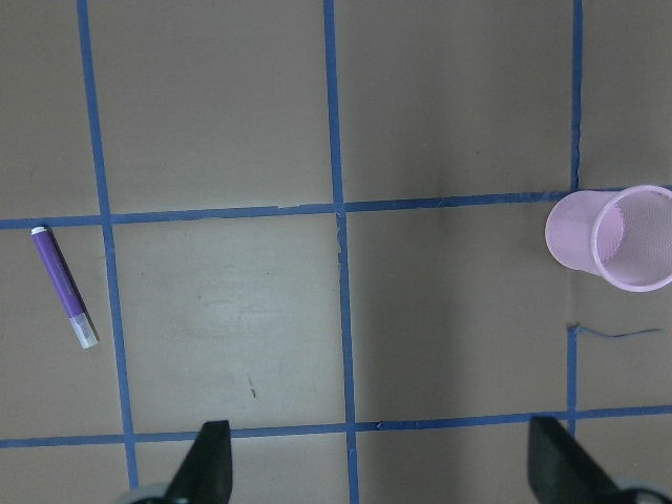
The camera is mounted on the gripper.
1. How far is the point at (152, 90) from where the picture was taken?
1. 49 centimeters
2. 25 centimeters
1.
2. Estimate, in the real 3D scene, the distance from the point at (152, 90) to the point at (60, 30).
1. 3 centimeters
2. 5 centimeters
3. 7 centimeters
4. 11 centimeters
4.
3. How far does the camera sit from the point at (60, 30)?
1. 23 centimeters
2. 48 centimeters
2.
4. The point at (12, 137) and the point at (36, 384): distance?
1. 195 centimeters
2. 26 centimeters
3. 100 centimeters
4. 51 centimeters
2.
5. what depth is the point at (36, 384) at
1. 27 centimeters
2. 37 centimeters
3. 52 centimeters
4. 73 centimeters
3.
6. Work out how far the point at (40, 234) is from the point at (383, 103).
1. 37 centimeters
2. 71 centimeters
1.
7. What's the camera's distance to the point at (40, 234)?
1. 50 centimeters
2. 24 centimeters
1.
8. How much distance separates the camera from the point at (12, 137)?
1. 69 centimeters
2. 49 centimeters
2.
